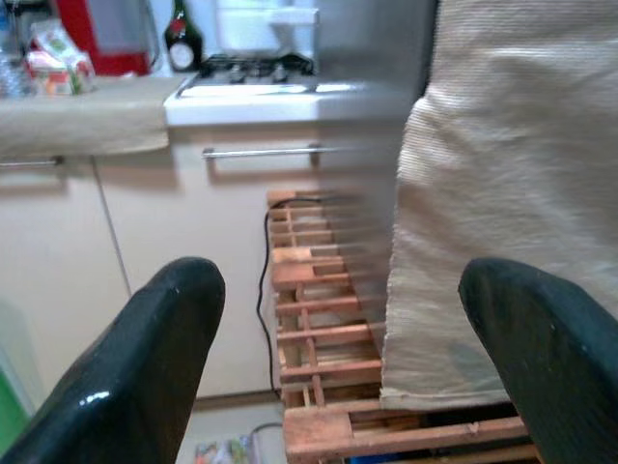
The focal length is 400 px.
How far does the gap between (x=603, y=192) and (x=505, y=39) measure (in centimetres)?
11.8

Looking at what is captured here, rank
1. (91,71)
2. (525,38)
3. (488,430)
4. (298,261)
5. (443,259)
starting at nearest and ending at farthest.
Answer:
(525,38), (443,259), (488,430), (298,261), (91,71)

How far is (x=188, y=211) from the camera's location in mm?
749

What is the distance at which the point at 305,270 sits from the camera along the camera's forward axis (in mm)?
531

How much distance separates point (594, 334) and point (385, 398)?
0.918 feet

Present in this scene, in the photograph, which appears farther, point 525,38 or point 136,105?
point 136,105

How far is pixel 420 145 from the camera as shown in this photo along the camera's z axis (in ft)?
0.759

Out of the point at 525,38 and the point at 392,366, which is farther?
the point at 392,366

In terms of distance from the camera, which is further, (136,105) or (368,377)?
(136,105)

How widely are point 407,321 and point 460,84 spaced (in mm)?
162

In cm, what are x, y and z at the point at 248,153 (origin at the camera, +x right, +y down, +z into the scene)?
(-11.6, -14.6, 70.9)

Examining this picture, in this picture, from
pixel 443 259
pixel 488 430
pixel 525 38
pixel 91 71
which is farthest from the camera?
pixel 91 71

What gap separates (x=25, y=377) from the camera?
90.1 centimetres

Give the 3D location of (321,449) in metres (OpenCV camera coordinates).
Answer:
(0.007, 0.170, 0.310)

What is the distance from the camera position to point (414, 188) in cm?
24.0

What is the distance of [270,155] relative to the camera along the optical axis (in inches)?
28.26

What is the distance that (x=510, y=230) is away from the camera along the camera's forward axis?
250mm

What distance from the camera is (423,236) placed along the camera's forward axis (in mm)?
254

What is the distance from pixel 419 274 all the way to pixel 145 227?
2.064ft

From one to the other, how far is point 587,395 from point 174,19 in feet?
3.742

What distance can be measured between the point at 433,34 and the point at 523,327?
0.610 feet

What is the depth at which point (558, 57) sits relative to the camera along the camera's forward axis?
200mm

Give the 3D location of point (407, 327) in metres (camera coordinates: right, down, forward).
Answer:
(0.070, 0.068, 0.287)
